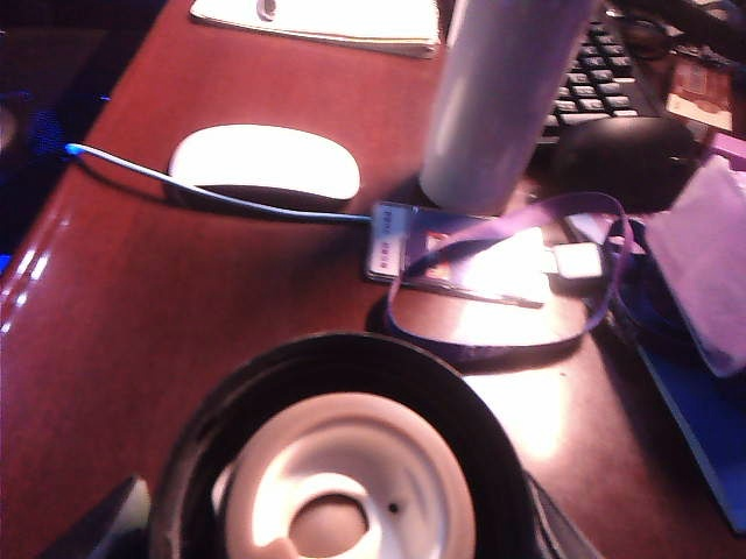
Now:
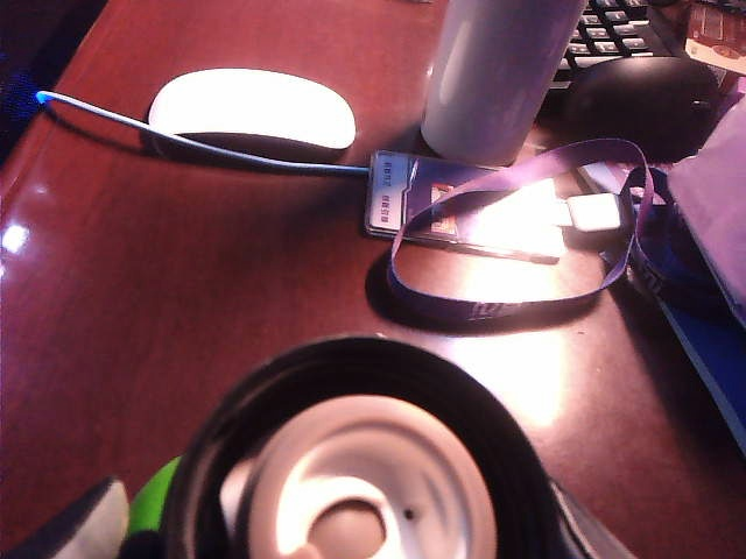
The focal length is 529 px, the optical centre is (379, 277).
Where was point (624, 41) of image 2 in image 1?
[609, 99]
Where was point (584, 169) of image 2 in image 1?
[570, 219]
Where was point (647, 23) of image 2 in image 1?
[632, 81]
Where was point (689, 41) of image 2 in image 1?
[672, 96]
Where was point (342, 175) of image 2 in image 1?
[345, 223]
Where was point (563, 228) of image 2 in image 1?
[549, 275]
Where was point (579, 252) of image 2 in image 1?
[564, 298]
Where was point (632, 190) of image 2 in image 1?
[613, 239]
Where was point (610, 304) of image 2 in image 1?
[590, 348]
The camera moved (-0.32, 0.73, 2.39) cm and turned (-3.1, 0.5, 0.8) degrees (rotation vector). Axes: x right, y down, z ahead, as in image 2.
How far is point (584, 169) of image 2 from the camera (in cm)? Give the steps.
Match in image 1: (570, 219)
Lens distortion: small
Corrected for the turn = (570, 219) rotated by (3.1, -0.5, -0.8) degrees = (565, 187)
Disparity in x = 565 - 584 = -19 px
Pixels from centre = 565 - 379 = 186 px
Depth = (focal length × move right - pixels from centre × move ahead) / disparity = (529 × (-0.32) - 186 × 2.39) / (-19) = (-169.28 - 444.54) / (-19) = -613.82 / (-19) = 32.3 cm
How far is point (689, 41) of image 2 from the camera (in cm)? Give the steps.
Match in image 1: (672, 96)
Lens distortion: small
Corrected for the turn = (672, 96) rotated by (3.1, -0.5, -0.8) degrees = (669, 60)
Disparity in x = 669 - 689 = -20 px
Pixels from centre = 669 - 379 = 290 px
Depth = (focal length × move right - pixels from centre × move ahead) / disparity = (529 × (-0.32) - 290 × 2.39) / (-20) = (-169.28 - 693.1) / (-20) = -862.38 / (-20) = 43.1 cm
